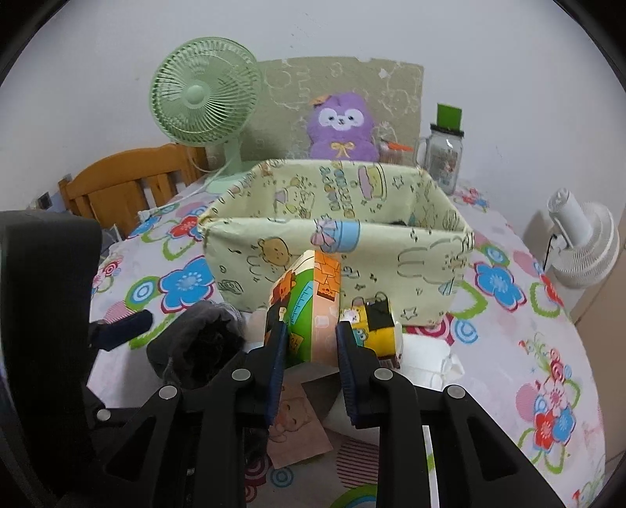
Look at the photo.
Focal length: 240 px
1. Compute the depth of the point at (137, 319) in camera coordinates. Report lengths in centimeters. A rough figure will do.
about 14 centimeters
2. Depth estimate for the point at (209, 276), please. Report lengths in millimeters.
about 262 millimeters
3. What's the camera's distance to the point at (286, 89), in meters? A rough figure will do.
about 0.46 meters
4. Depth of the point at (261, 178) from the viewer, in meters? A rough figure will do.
about 0.26 meters
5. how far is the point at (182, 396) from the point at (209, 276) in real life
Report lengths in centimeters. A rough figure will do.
about 21 centimeters
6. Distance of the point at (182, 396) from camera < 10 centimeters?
yes
